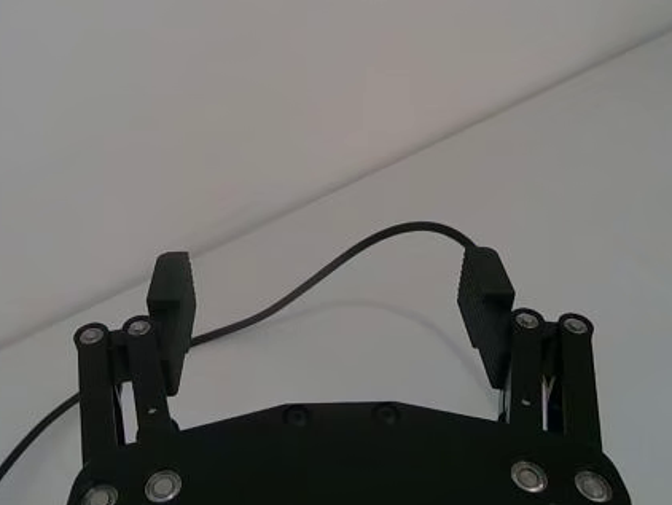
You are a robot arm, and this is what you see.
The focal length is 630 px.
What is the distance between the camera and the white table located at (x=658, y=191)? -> Roughly 16.7 inches.
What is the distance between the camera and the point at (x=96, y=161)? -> Roughly 15.1 inches.
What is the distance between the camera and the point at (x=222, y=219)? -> Roughly 17.8 inches.
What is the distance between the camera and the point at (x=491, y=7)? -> Roughly 20.5 inches.
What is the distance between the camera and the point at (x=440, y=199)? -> Roughly 18.2 inches.
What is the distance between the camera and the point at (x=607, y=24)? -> Roughly 24.3 inches.
